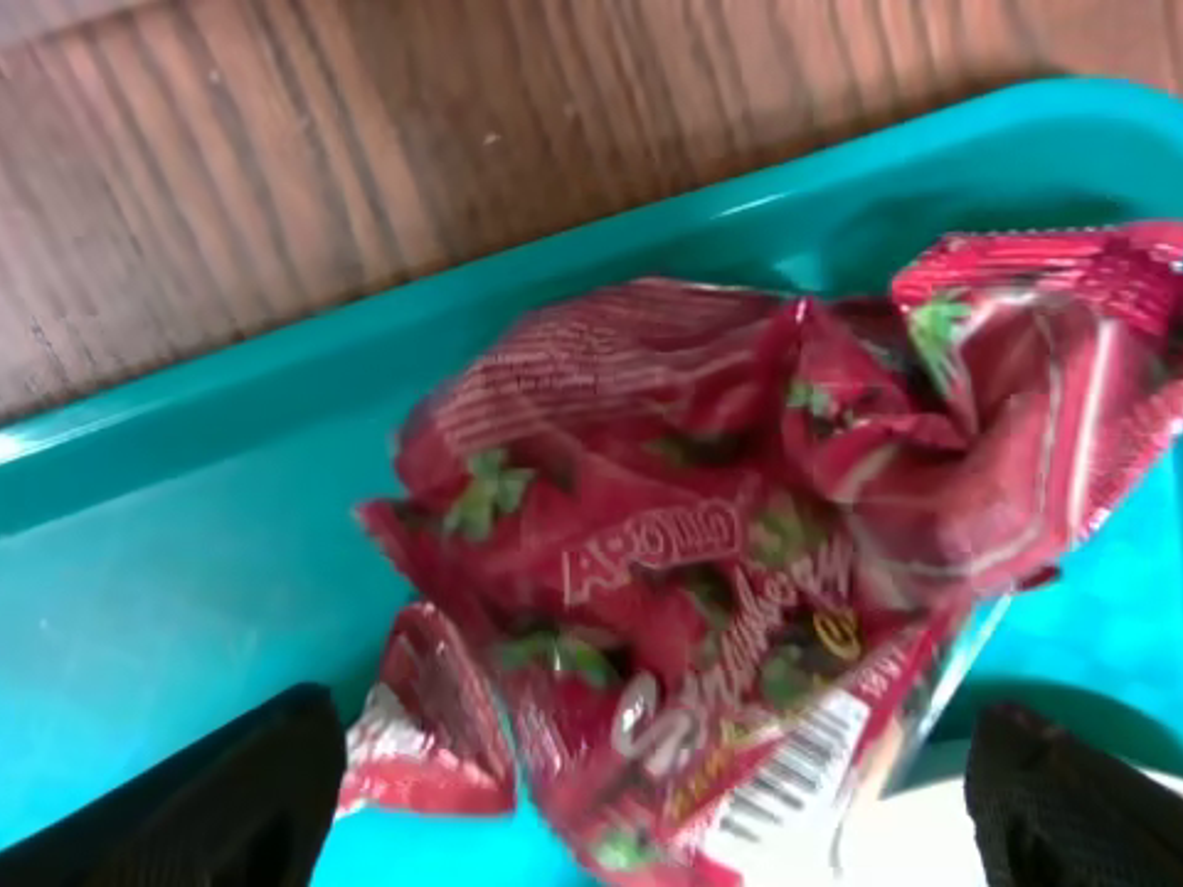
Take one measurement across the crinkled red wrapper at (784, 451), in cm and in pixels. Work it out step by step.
Actual span: about 12.5 cm
Endpoints: (407, 807), (1015, 234)
Span in pixels = sqrt((1015 - 407)^2 + (807 - 234)^2) = 835 px
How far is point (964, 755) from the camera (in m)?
0.15
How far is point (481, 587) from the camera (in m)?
0.10
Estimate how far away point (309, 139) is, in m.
0.11
